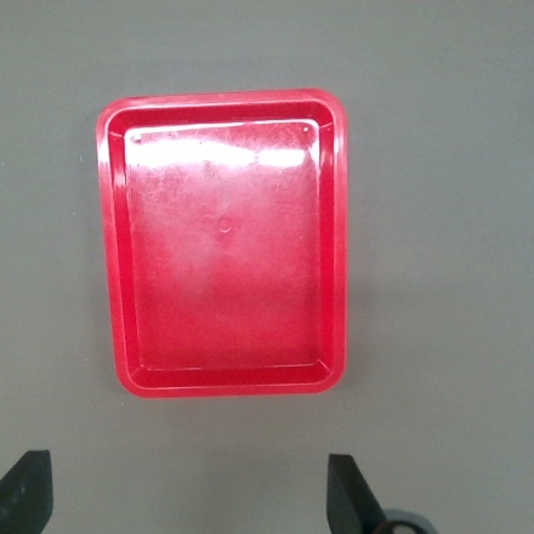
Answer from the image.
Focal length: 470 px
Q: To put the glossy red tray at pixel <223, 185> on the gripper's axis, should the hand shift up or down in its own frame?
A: up
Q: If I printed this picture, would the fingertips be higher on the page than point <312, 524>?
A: yes
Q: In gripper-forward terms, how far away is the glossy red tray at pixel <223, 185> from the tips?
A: 15.1 inches
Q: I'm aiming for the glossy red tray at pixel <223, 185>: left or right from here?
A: right
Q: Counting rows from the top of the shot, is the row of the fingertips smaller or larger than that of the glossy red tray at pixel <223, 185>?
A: larger
